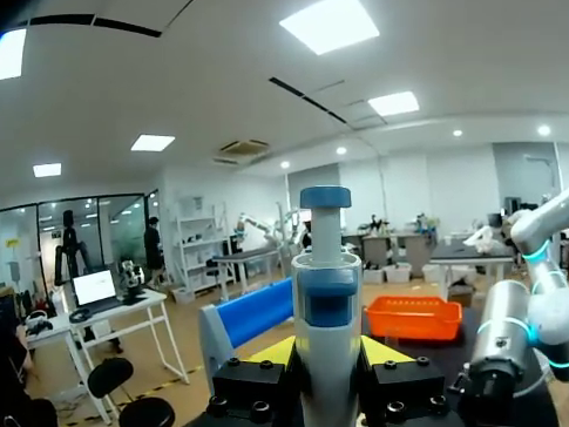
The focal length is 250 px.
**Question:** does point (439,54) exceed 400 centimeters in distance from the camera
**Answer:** No

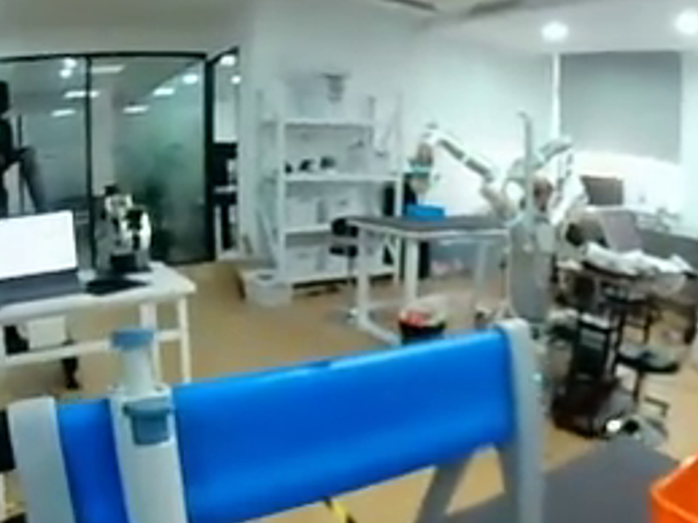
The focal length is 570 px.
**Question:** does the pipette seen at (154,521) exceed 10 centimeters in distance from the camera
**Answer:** Yes

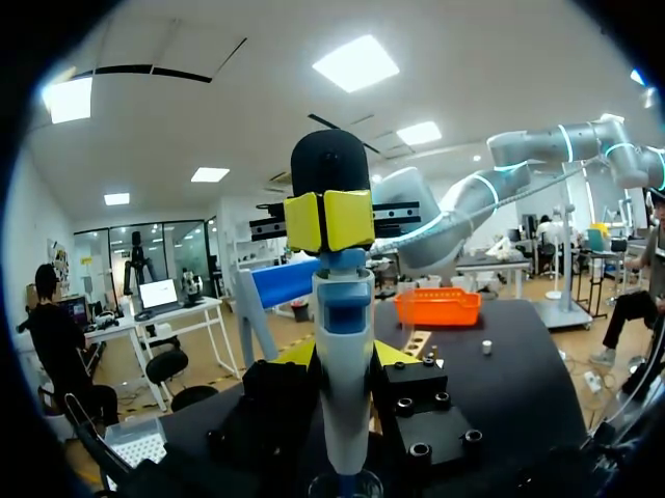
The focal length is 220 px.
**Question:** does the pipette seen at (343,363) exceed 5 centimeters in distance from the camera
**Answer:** Yes

